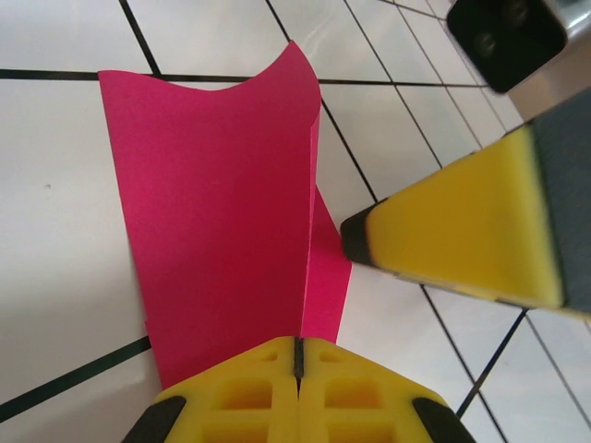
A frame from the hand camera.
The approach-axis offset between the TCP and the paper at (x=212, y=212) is 6.1 centimeters.
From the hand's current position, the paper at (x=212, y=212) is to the left.
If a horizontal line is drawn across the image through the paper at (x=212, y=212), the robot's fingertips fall below it.
